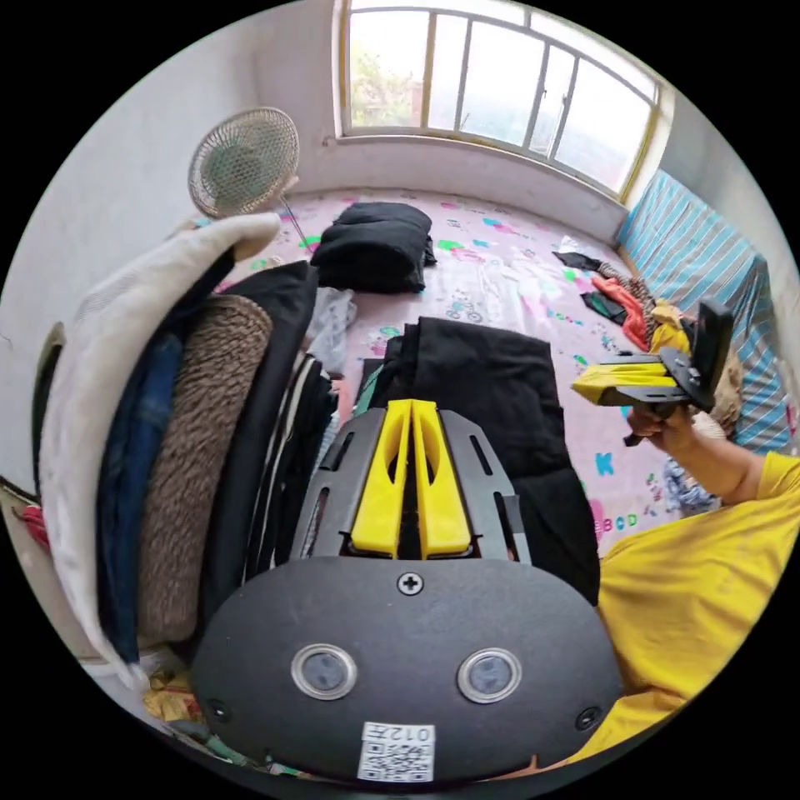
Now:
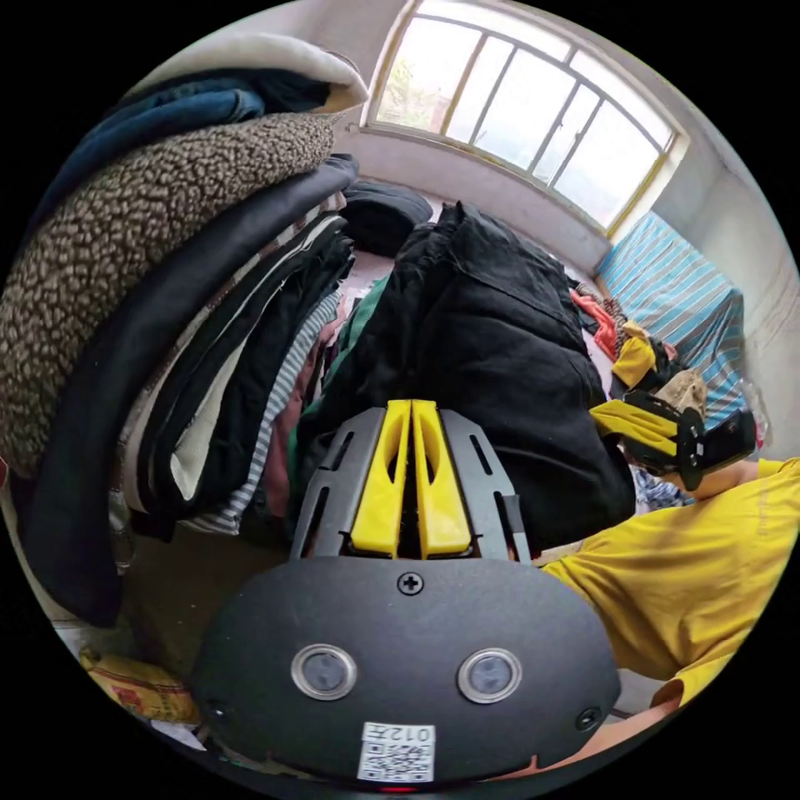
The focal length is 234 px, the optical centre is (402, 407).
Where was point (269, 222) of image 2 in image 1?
[258, 443]
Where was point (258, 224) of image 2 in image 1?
[251, 454]
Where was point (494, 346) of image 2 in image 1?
hidden
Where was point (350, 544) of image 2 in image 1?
on the gripper
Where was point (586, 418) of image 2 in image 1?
moved
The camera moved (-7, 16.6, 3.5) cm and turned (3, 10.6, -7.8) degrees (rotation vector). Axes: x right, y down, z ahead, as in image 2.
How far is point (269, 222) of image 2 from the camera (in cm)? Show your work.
Same point in image 1: (258, 443)
Lens distortion: too large to triangulate
Depth by eye ~ 13.0 cm
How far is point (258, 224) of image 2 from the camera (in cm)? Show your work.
Same point in image 1: (251, 454)
Lens distortion: too large to triangulate
Depth by eye ~ 12.2 cm
